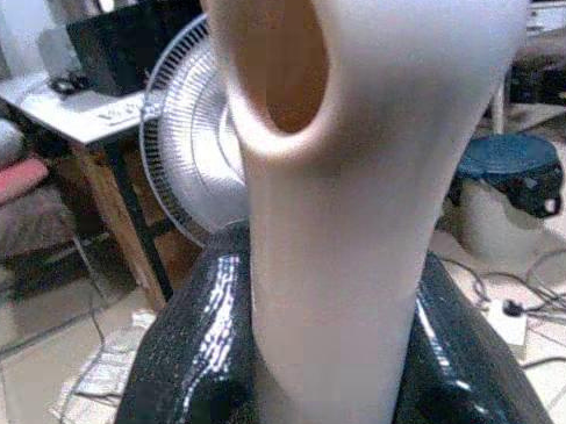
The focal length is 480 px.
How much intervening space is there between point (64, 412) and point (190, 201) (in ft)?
2.46

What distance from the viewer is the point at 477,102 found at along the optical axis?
0.207ft

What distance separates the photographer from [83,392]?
3.841 ft

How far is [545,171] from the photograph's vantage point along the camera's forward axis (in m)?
1.20

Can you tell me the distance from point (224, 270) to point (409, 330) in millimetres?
27

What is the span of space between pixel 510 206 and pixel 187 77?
2.956 feet

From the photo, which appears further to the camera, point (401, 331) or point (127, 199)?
point (127, 199)

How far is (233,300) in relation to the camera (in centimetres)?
6.4

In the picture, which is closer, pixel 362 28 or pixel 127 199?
pixel 362 28

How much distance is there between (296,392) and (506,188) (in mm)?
1284

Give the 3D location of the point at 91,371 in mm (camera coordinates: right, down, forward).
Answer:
(-488, 405, 1196)

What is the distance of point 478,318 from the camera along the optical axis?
8.4cm

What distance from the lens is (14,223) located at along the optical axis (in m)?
1.33

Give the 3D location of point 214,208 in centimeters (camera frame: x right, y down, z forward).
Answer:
(-11.8, -0.6, 80.5)

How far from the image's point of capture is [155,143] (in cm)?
79.8

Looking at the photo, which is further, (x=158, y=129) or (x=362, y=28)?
(x=158, y=129)

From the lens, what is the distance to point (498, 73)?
6.3 cm

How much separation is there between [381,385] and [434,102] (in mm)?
37

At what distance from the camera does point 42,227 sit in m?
1.36

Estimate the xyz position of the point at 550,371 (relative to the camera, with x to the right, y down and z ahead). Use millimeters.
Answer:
(577, 344, 1045)

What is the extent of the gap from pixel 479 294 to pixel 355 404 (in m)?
1.34
